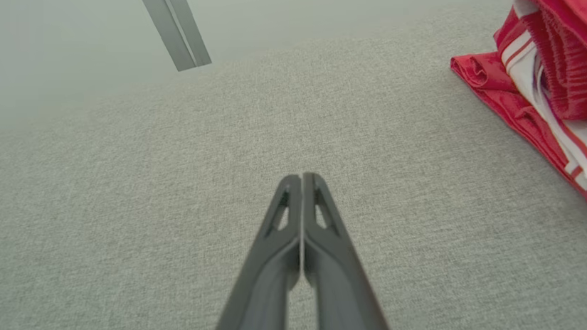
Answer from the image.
hey which is further back, the surface at (x=25, y=156) or the surface at (x=353, y=144)
Format: JSON Answer: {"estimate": "surface at (x=25, y=156)"}
Of the surface at (x=134, y=97) and the surface at (x=537, y=46), which sits deeper in the scene? Format: JSON Answer: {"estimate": "surface at (x=134, y=97)"}
What's the spatial distance between the surface at (x=537, y=46) and the surface at (x=11, y=185) (cm)? Format: JSON Answer: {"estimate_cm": 42.4}
How far is the surface at (x=372, y=141) located from the surface at (x=142, y=285) (cm)? Format: JSON Answer: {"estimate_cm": 17.2}
Now find how far the surface at (x=134, y=97) is from the surface at (x=25, y=156). I need it in cm. Format: JSON Answer: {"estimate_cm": 12.3}
Distance of the surface at (x=11, y=185) from the lens (cm)? Format: JSON Answer: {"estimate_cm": 30.6}
Say the depth of the surface at (x=372, y=141). I need it in cm. Format: JSON Answer: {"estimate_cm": 24.6}
